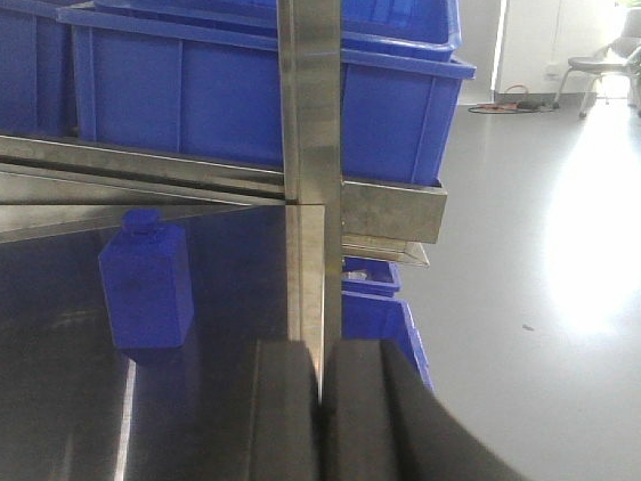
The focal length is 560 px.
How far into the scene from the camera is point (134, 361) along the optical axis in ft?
1.187

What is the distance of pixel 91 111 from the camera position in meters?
0.664

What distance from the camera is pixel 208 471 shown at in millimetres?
79

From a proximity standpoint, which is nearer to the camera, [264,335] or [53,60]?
[264,335]

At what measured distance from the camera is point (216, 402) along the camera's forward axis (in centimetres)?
33.6

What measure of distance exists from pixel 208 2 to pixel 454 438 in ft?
3.045

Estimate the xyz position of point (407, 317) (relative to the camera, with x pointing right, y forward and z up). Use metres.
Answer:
(0.182, 1.177, -0.161)

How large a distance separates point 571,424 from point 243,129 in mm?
1142

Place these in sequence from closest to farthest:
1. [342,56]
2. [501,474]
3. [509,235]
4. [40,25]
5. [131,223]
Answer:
1. [501,474]
2. [131,223]
3. [342,56]
4. [40,25]
5. [509,235]

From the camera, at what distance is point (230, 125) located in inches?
26.44

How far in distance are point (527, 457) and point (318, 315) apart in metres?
1.071

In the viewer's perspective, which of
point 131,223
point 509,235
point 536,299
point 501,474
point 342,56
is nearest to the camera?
point 501,474

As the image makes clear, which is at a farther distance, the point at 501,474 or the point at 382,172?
the point at 382,172

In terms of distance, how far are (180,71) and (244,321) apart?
0.363 m

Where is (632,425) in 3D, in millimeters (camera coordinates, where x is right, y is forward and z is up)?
(744, 1364, -442)

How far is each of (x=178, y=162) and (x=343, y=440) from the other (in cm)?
61.1

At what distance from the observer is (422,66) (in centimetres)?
63.3

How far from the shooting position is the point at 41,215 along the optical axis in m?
0.604

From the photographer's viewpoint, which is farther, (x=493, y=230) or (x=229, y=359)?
(x=493, y=230)

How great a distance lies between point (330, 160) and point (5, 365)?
36.7 centimetres

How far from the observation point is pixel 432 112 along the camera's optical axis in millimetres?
667

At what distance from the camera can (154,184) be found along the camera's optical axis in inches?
26.01

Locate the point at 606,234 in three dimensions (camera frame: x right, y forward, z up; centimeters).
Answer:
(120.0, 238.0, 2.7)
